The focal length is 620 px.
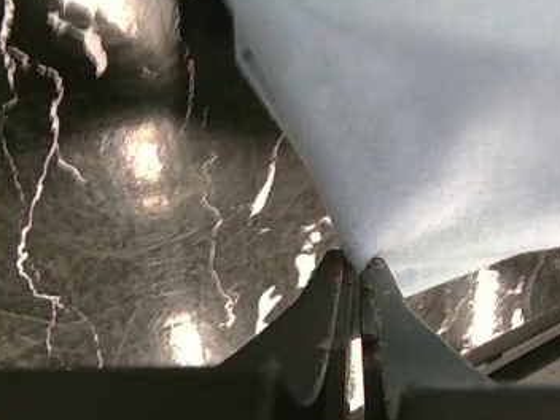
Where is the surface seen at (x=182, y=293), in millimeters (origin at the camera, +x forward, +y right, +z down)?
(211, -31, 27)

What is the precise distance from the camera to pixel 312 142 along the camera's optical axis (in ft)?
0.530

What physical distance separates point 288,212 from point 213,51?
0.063 meters

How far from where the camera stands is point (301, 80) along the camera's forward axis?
165 mm

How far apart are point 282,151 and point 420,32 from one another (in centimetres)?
5.8

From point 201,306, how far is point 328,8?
0.353ft

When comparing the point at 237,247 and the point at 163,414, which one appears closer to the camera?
the point at 163,414

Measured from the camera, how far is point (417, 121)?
0.586 feet

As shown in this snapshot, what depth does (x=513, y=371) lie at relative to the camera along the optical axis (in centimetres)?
33.7

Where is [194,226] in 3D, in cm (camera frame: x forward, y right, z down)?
(20.2, -2.6, 0.5)

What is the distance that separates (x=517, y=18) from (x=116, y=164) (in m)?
0.134

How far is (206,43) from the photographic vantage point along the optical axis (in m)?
0.176

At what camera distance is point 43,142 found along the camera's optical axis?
17.0cm

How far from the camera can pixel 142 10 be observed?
6.49 inches

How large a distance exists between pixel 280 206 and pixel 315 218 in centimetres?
1.6

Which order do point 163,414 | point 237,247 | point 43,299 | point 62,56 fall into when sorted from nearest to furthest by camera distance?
point 163,414 → point 62,56 → point 43,299 → point 237,247

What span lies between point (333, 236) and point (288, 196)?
28 mm

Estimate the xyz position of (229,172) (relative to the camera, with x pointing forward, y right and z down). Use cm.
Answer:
(19.8, -1.5, -1.2)

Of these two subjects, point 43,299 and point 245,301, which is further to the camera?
point 245,301

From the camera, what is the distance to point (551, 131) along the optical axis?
20.2cm

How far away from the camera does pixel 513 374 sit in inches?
13.29

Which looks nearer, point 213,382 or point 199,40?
point 213,382

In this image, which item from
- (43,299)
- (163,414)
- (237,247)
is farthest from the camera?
(237,247)
